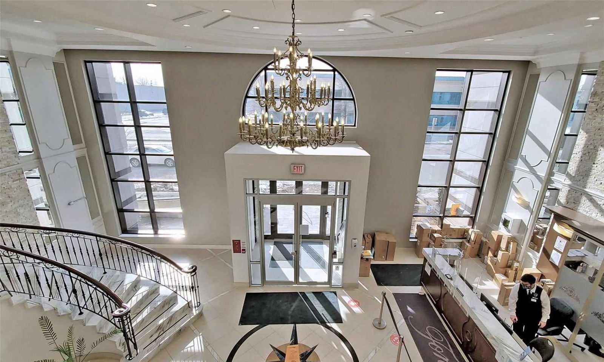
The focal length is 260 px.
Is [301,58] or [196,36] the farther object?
[196,36]

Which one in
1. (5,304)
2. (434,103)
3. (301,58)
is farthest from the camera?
(434,103)

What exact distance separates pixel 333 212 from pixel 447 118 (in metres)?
3.66

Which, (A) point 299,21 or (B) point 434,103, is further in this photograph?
(B) point 434,103

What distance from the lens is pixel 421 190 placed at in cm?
651

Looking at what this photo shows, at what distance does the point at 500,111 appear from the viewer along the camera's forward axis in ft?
19.4

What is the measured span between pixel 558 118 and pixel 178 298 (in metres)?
8.08

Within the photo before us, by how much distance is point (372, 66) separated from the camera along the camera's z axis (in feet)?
18.2

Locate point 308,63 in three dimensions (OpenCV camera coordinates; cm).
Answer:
(7, -122, 267)

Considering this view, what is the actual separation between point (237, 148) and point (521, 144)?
6233mm

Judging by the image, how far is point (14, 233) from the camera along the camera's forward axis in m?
4.55

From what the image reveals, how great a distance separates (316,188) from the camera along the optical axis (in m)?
5.23

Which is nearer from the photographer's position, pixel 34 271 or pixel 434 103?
pixel 34 271

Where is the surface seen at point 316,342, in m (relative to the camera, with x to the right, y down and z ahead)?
(0.24, 2.64, 4.18)

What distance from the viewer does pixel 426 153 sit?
621 centimetres

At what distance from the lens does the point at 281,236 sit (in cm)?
525

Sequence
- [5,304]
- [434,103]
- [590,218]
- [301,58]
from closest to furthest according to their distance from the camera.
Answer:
[301,58], [5,304], [590,218], [434,103]

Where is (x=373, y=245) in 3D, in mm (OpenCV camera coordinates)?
(1821, 1662, 6531)

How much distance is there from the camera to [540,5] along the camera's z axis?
103 inches

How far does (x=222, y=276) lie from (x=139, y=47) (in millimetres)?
5026

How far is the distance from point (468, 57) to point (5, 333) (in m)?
8.73

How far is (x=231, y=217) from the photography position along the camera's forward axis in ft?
16.3

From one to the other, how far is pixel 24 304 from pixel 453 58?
335 inches
